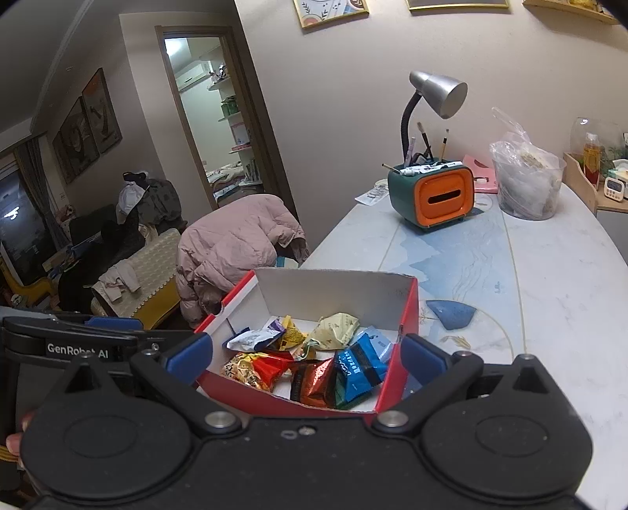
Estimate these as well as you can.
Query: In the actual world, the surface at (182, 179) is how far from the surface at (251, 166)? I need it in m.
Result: About 1.299 metres
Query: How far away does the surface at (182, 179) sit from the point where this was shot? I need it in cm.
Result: About 194.2 centimetres
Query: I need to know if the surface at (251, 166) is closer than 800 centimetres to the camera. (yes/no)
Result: Yes
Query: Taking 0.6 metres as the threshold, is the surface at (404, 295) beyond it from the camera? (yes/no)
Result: No
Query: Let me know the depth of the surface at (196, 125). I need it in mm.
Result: About 3431 millimetres
